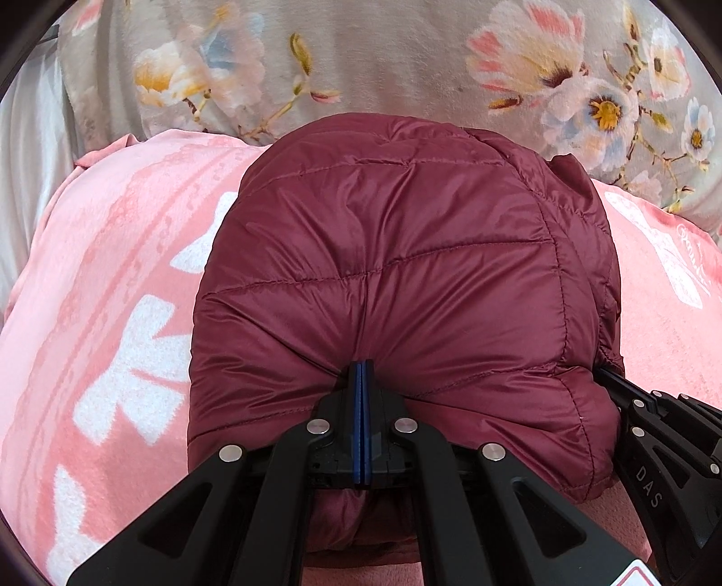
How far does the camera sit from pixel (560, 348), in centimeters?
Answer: Estimated at 9.2 centimeters.
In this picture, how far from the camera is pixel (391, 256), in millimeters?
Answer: It's about 117 millimeters away.
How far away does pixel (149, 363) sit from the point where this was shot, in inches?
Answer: Roughly 5.5 inches.
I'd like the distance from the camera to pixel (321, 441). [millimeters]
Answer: The camera is 70 millimeters from pixel (321, 441).
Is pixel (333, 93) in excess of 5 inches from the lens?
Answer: Yes
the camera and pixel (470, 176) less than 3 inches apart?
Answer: No
